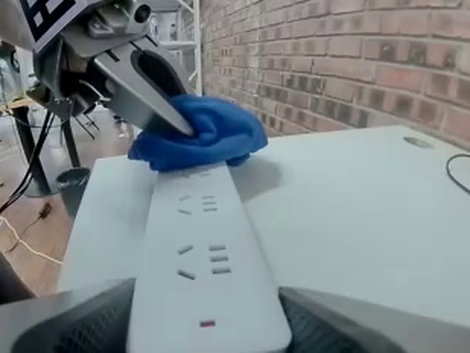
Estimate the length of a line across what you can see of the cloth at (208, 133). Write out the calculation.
Physical size ≈ 10.9 cm
Opposite edges: (140, 133), (265, 133)
Size in pixels = 265 - 140 = 125 px
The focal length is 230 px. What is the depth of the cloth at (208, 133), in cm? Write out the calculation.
Distance = focal length × physical size / size in pixels = 230 × 10.9 / 125 = 20.1 cm
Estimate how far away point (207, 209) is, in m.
0.136
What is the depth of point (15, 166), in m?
1.958
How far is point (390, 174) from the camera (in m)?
0.232
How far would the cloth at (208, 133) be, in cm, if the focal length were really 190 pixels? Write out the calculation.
Distance = focal length × physical size / size in pixels = 190 × 10.9 / 125 = 16.6 cm
